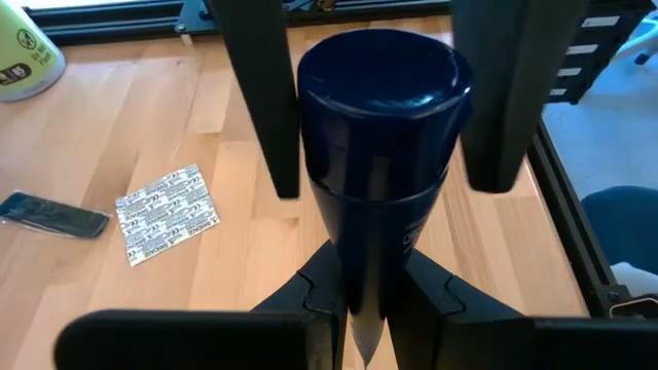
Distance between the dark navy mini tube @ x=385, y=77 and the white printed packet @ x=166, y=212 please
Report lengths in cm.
33.7 centimeters
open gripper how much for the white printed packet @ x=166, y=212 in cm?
9.0 centimeters
